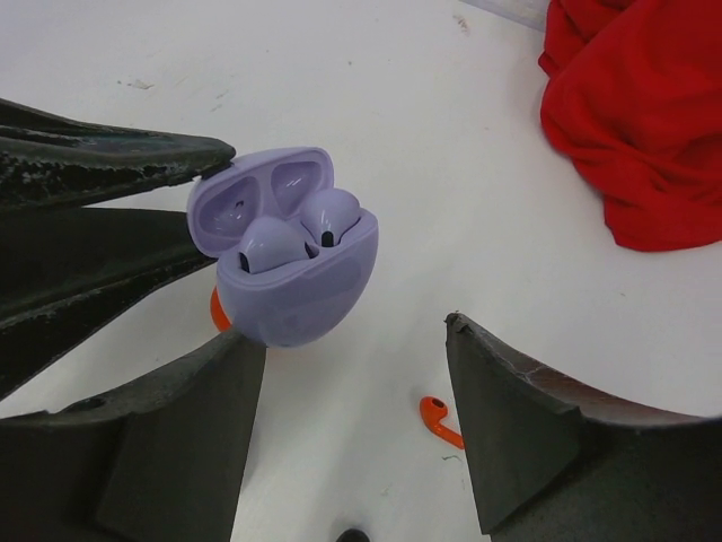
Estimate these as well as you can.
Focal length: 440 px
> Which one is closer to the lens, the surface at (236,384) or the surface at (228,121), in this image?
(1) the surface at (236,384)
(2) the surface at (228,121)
(1)
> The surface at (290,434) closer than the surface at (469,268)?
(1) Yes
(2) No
(1)
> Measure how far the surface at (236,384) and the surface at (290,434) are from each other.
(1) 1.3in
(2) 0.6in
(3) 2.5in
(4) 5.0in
(4)
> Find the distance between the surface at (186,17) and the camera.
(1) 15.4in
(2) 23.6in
(1)
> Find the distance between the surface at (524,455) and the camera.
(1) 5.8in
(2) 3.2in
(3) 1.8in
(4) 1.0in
(2)
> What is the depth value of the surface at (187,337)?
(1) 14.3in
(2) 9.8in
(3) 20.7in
(2)
